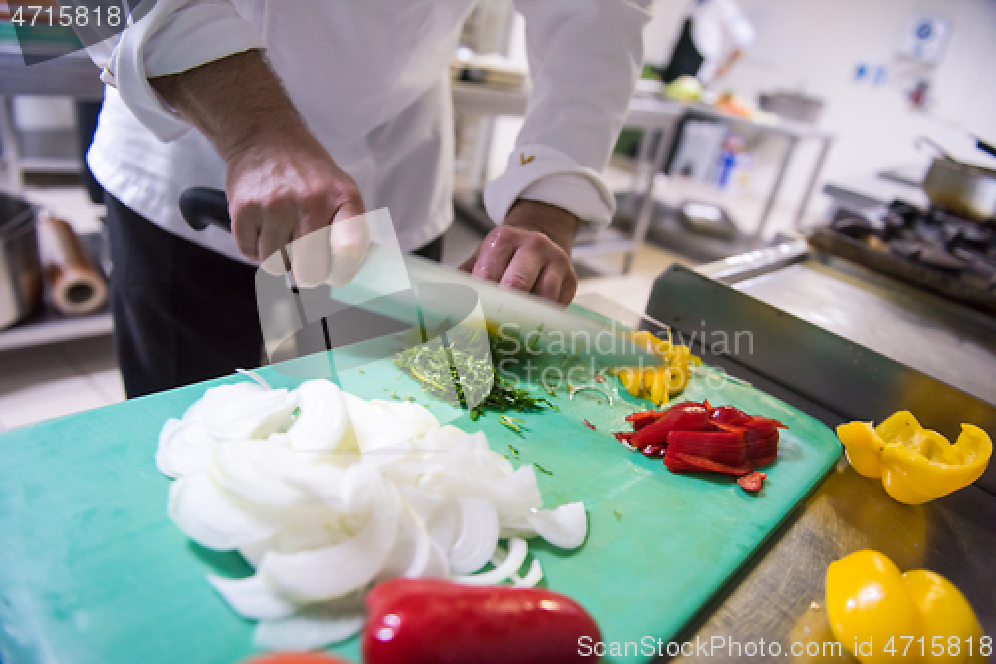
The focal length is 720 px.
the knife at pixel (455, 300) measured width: 4.4 centimeters
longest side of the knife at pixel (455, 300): 37.1 centimeters
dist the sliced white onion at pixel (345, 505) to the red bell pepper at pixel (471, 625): 8.5 centimeters
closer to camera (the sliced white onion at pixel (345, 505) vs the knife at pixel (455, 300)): the sliced white onion
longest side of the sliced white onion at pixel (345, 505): 22.6 centimeters
